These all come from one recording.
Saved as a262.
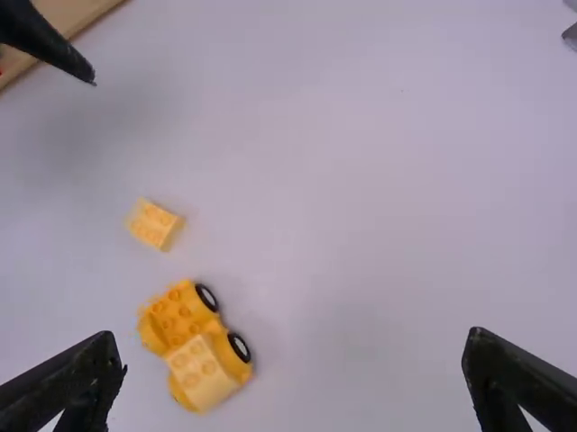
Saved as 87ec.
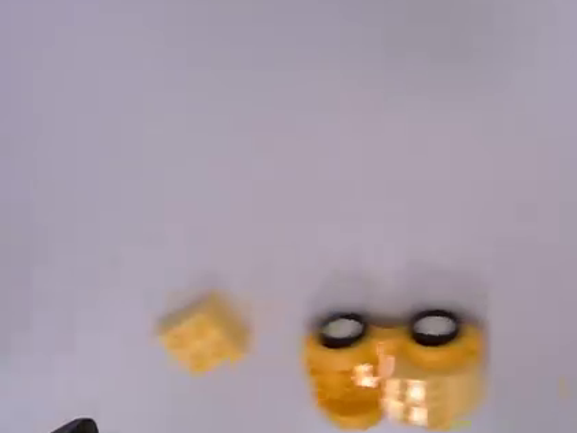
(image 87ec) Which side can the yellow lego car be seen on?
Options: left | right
right
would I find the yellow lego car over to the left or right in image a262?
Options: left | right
left
